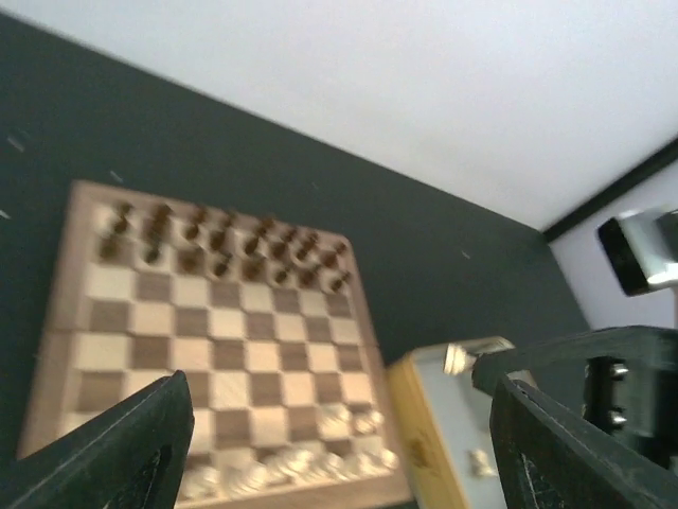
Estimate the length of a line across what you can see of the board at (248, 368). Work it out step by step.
Actual size ≈ 29.1 cm
Endpoints: (46, 327), (387, 396)
Size in pixels = √((387 − 46)² + (396 − 327)²) = 348 px
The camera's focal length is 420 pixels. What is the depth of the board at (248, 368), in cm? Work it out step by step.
Distance = focal length × actual size / size in pixels = 420 × 29.1 / 348 = 35.1 cm
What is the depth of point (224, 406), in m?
0.319
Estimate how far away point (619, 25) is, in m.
0.576
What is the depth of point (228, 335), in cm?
35.3
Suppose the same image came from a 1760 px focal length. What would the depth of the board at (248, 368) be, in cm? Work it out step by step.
Distance = focal length × actual size / size in pixels = 1760 × 29.1 / 348 = 147.2 cm
